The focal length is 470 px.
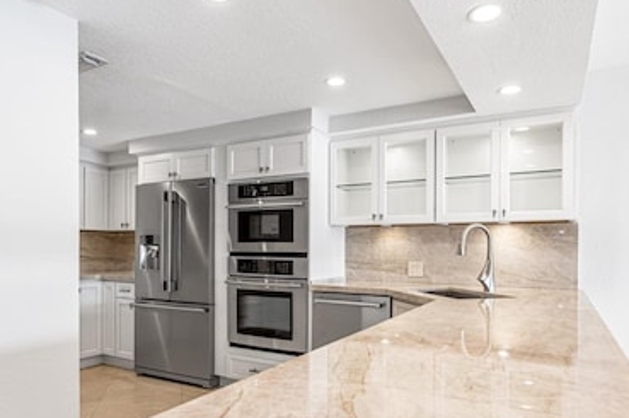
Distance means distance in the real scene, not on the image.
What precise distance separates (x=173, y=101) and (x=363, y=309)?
2.03 metres

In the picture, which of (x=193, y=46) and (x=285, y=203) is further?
(x=285, y=203)

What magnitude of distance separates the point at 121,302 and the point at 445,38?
3.89 m

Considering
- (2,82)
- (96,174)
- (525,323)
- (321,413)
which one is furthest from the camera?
(96,174)

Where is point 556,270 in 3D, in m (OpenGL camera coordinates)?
(1.66, -0.43, -3.17)

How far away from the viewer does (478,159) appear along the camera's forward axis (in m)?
3.39

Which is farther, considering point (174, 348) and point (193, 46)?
point (174, 348)

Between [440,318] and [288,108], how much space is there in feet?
7.77

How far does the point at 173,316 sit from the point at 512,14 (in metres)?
3.47

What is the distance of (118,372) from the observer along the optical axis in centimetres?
436

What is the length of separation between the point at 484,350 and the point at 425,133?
8.42ft

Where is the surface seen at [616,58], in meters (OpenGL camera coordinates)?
(1.86, 0.91, -3.00)

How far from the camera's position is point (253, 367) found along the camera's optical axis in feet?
12.2

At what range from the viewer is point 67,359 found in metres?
2.02

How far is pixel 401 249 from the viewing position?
3770mm

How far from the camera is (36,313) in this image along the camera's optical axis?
192cm

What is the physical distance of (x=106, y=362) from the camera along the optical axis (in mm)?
4650

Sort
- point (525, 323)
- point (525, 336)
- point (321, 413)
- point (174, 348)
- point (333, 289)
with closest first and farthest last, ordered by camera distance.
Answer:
1. point (321, 413)
2. point (525, 336)
3. point (525, 323)
4. point (333, 289)
5. point (174, 348)

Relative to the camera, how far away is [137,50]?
8.58 feet

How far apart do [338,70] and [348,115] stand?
0.93m

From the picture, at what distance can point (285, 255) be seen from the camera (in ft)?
12.0

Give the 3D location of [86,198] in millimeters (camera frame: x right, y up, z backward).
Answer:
(-2393, 87, -4898)
